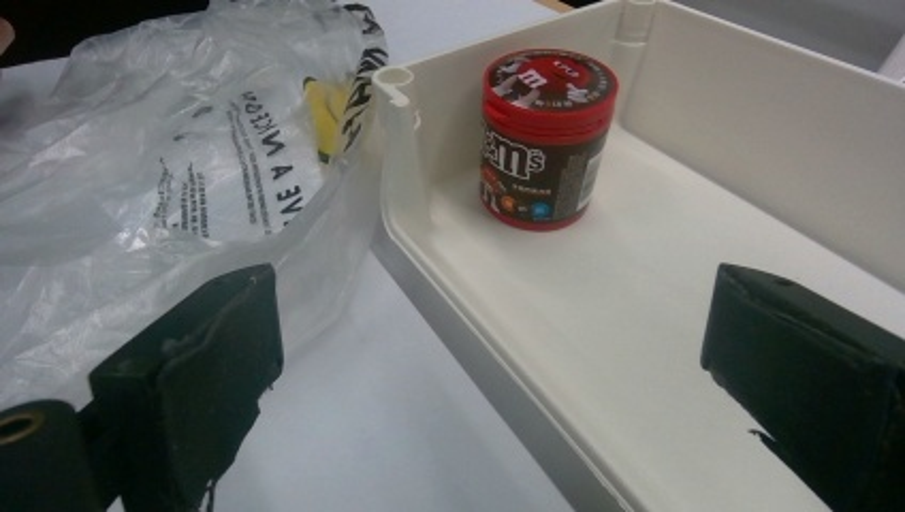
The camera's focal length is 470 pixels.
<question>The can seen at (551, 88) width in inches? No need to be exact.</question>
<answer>2 in</answer>
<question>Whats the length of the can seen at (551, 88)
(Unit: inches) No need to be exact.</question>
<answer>4 in</answer>
